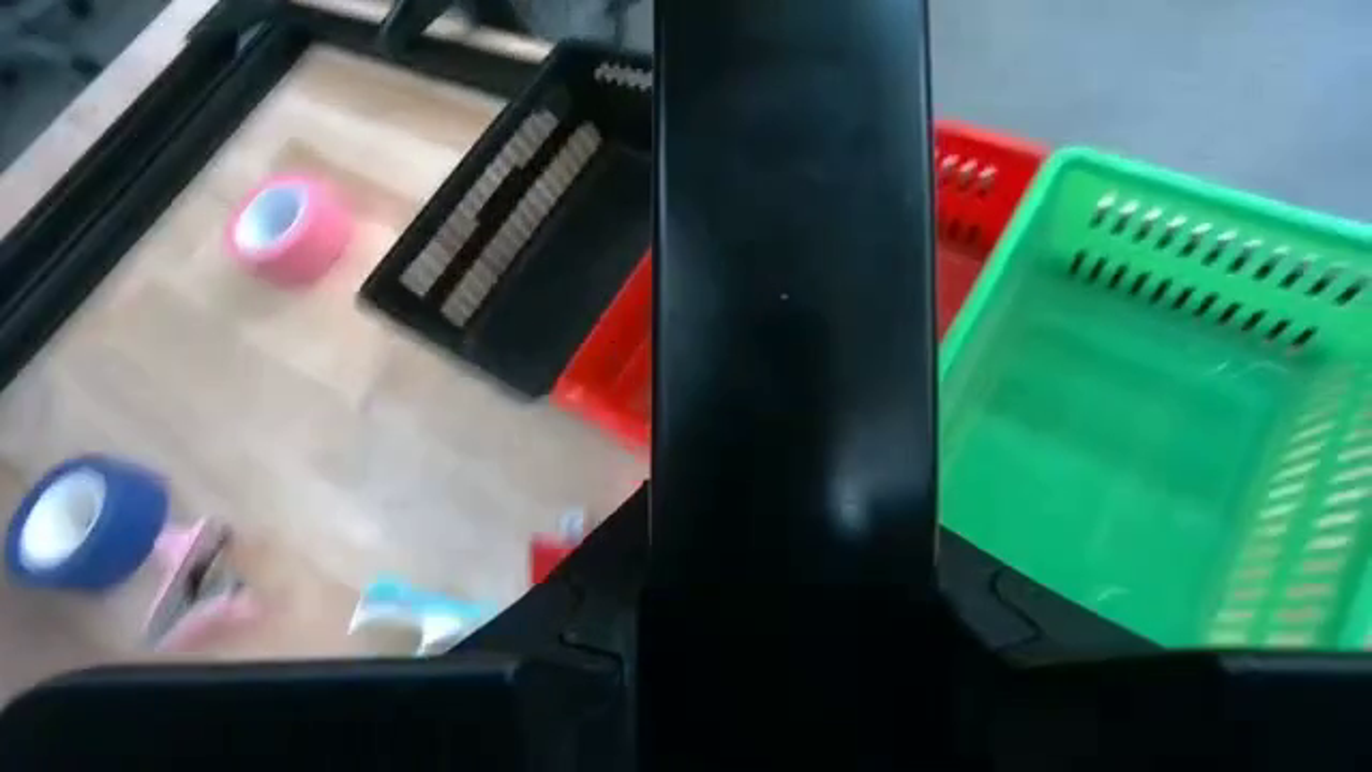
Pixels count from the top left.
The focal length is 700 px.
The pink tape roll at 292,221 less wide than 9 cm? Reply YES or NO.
YES.
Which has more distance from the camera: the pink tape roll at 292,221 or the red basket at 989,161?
The pink tape roll.
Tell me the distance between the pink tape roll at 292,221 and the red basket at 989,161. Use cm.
34.7 cm.
